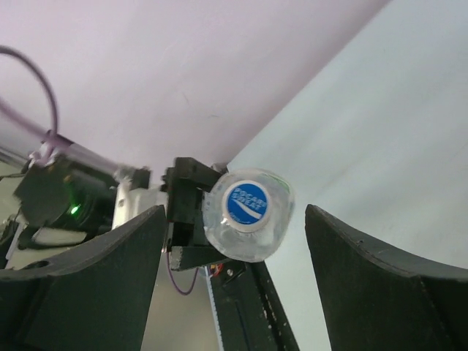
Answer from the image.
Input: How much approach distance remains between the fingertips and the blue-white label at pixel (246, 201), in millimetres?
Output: About 26 millimetres
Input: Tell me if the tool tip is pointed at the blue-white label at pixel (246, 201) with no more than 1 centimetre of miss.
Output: No
